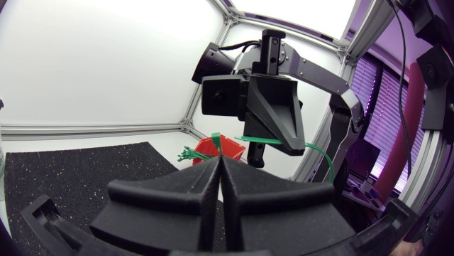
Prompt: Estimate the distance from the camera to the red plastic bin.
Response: The depth is 75.0 centimetres.

